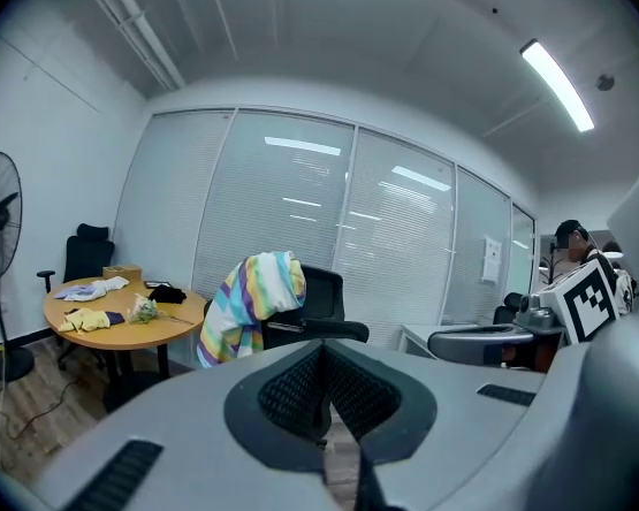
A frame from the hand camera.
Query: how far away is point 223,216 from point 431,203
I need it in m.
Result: About 1.762 metres, straight-line.
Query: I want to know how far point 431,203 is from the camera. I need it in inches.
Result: It's 54.5 inches away.
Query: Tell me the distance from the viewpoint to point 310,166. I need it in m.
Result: It's about 1.281 metres away.
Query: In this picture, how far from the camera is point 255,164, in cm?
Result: It's about 123.9 centimetres away.
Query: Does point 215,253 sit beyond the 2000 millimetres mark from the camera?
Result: No
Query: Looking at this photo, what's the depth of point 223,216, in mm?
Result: It's about 1218 millimetres away.
